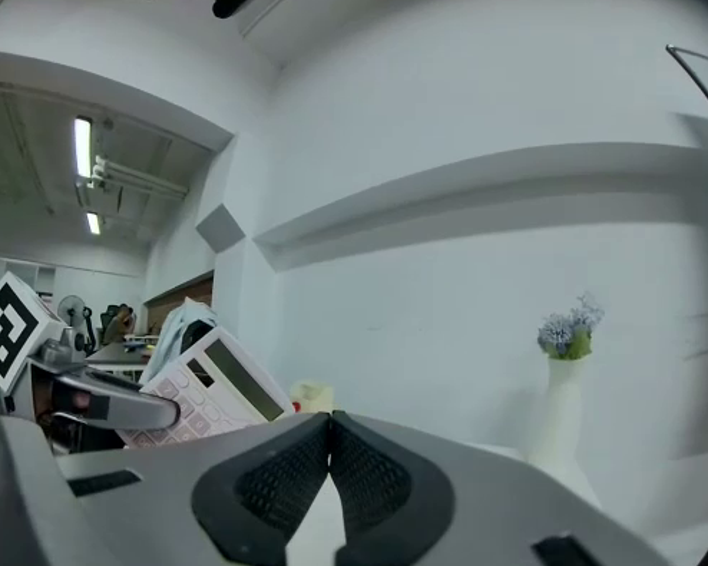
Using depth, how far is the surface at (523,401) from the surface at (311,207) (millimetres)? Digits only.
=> 924
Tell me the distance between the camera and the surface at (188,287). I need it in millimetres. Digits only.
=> 1951
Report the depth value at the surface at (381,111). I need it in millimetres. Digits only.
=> 692
